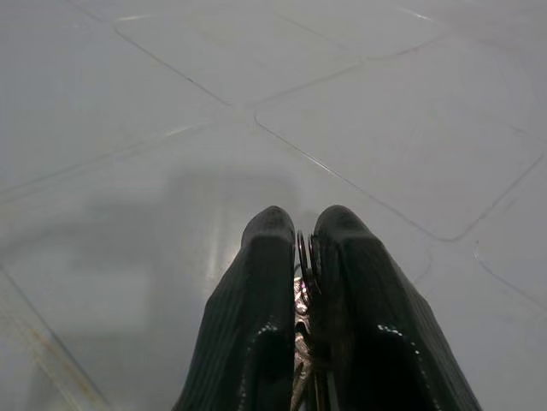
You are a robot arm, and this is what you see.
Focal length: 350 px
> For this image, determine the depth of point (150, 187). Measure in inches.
~5 inches
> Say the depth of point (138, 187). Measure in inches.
~5 inches
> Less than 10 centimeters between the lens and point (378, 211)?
Nope
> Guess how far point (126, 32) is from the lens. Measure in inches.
~8 inches
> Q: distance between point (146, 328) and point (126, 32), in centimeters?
~17 centimeters
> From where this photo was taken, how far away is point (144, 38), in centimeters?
~19 centimeters
